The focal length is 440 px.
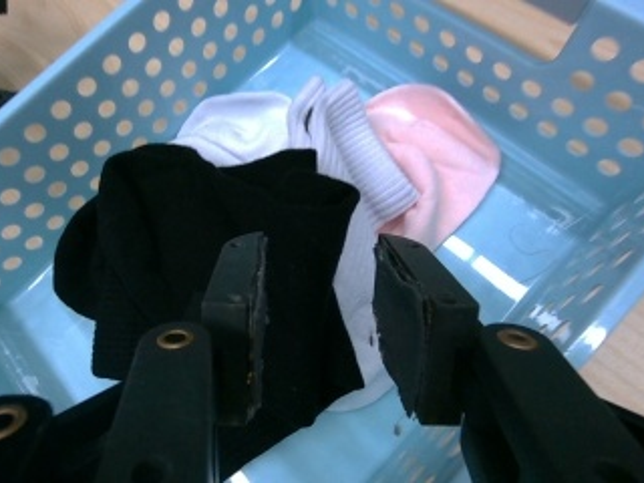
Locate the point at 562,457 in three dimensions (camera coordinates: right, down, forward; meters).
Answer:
(0.026, 0.023, 0.050)

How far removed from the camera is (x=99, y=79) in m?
0.185

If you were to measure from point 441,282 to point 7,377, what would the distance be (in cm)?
23.2

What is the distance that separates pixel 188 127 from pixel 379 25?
0.383ft

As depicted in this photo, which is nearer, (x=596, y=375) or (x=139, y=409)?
(x=139, y=409)

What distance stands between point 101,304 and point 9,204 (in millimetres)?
63

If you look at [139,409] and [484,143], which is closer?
[139,409]

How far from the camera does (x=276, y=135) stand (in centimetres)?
23.3

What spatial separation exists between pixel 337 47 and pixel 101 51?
0.134 metres

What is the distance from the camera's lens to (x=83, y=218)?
0.201 metres

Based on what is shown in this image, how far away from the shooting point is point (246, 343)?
7.3 centimetres

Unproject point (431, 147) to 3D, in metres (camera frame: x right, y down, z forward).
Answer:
(0.052, -0.045, 0.216)

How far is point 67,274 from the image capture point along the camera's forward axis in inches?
7.80

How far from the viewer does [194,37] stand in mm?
210

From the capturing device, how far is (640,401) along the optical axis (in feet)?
0.623

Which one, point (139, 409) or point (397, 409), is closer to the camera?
point (139, 409)

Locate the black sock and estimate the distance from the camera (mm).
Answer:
[200,242], 194 mm

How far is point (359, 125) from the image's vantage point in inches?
8.10
